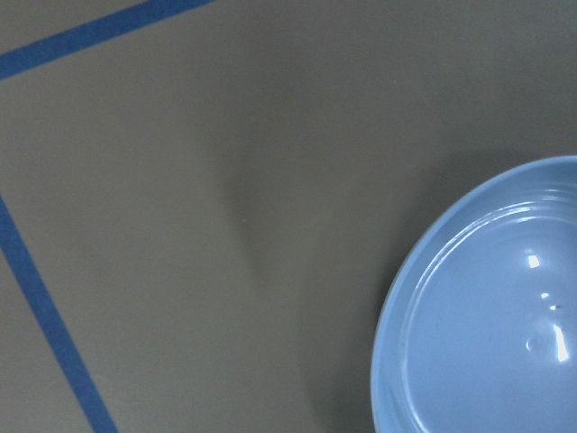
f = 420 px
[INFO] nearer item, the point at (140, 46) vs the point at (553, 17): The point at (140, 46).
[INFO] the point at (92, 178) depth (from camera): 18.8 centimetres.
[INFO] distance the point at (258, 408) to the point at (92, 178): 13.6 centimetres.
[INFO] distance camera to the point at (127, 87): 18.6 centimetres.
